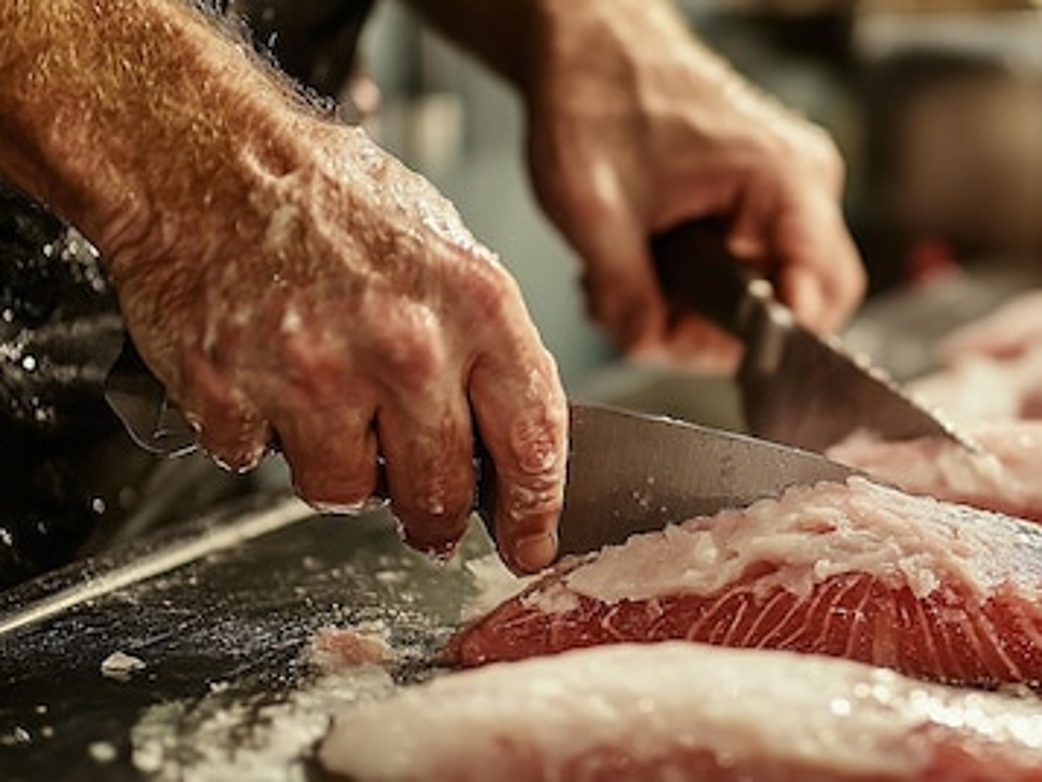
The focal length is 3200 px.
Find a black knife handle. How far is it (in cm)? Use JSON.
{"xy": [704, 272], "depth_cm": 142.8}
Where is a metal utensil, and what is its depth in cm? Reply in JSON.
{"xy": [596, 465], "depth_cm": 108.8}
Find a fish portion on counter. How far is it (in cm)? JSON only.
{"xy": [885, 593], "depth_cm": 103.8}
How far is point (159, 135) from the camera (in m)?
1.017
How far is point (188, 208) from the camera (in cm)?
100.8
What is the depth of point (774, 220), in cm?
149.4
